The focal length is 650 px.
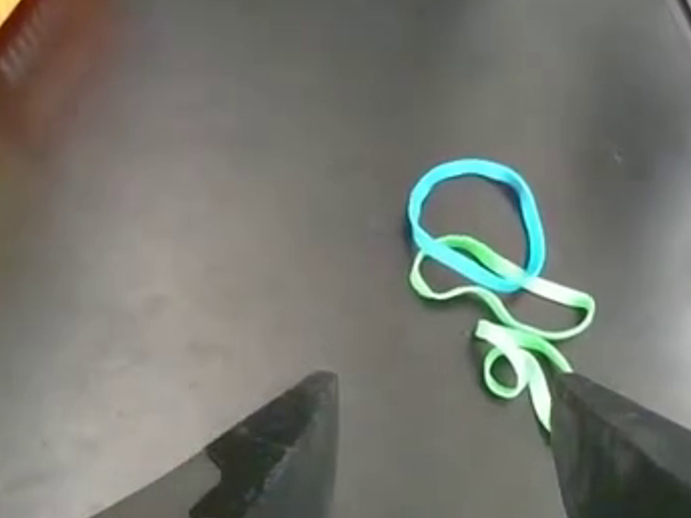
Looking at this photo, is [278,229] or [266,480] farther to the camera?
[278,229]

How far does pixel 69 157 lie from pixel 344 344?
13.3cm

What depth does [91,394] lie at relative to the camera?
0.724ft

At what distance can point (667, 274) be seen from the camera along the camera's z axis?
0.867 ft

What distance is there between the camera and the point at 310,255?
9.94 inches

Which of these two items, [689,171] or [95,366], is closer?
[95,366]

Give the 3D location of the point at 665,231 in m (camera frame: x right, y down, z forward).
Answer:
(0.137, -0.012, 0.274)

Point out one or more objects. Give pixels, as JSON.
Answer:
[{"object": "blue band", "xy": [477, 225]}]

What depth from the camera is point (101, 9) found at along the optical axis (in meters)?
0.30

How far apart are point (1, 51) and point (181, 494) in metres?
0.28

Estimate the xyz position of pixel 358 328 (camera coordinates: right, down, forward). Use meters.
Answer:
(0.005, 0.026, 0.240)

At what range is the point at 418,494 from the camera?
21.5cm

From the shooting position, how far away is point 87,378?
0.732 ft

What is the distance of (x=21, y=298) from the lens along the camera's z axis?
0.770 feet

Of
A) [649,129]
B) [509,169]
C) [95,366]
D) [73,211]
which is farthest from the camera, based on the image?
[649,129]

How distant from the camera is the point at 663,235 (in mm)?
273

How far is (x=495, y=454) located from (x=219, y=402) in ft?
0.32

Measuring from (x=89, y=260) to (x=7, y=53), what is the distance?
10.8 centimetres
